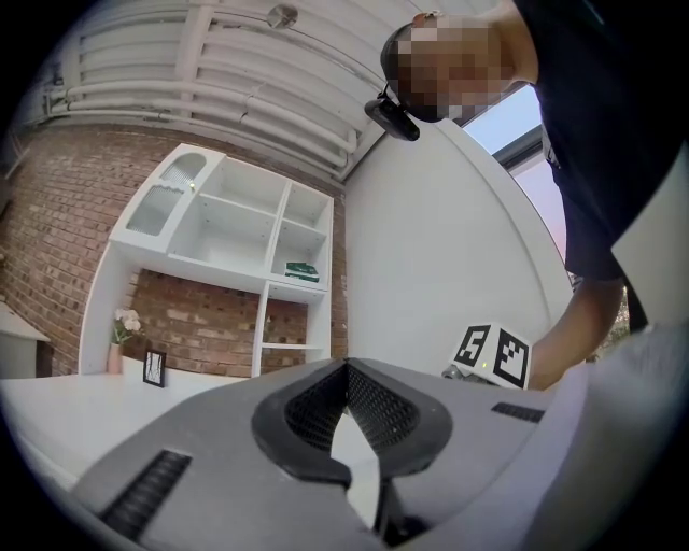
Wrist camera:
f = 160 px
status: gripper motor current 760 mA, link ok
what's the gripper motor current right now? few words 760 mA
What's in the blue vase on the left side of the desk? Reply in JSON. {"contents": "pale flowers", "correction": "the vase is pink, not blue"}
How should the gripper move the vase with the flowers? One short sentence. Grip the body of the vase gently and keep it upright, without squeezing the flowers.
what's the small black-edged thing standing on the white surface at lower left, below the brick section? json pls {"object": "picture frame"}
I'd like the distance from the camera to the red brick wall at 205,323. 64.7cm or so.
